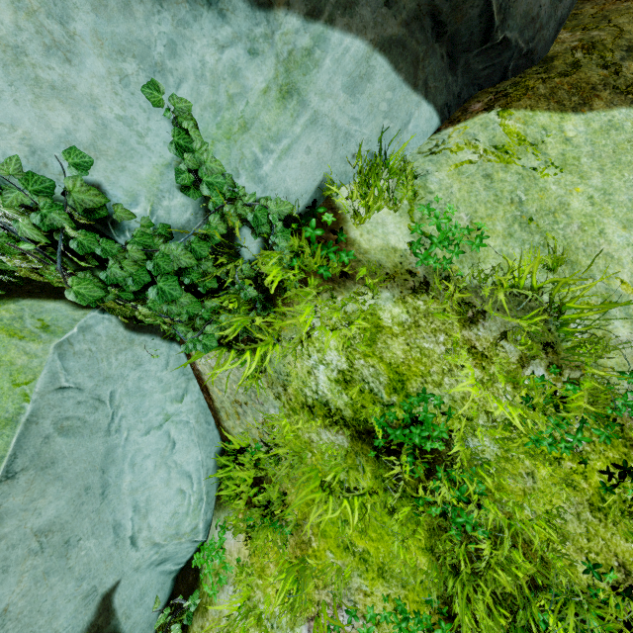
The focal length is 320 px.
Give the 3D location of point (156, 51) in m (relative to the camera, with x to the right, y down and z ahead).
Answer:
(-0.99, -1.63, 1.95)

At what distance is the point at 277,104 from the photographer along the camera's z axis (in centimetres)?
226

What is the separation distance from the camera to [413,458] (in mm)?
2668

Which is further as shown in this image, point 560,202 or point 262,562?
point 262,562

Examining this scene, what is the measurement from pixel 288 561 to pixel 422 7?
459cm

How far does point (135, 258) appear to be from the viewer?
192 centimetres

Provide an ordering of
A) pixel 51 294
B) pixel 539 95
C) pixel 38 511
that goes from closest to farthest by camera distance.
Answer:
pixel 38 511 < pixel 51 294 < pixel 539 95

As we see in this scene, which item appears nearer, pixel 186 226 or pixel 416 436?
pixel 186 226

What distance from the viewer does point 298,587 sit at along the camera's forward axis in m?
2.76

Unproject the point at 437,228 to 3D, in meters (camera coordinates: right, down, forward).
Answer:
(0.96, -0.69, 2.50)

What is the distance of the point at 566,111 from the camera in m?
2.61

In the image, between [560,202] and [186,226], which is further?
[560,202]

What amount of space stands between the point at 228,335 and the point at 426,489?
6.28 ft

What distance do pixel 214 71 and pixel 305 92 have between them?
62cm

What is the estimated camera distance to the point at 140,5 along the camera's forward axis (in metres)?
1.82

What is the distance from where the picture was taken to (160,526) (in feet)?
9.71

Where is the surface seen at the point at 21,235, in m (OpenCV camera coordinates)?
(-1.63, -0.44, 1.75)

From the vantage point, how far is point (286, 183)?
2.45 metres

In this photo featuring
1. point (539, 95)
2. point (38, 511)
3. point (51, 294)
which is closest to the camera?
point (38, 511)

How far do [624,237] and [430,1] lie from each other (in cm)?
224

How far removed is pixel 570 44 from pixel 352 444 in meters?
4.14

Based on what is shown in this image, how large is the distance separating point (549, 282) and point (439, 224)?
2.84 feet

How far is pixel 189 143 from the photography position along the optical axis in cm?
201
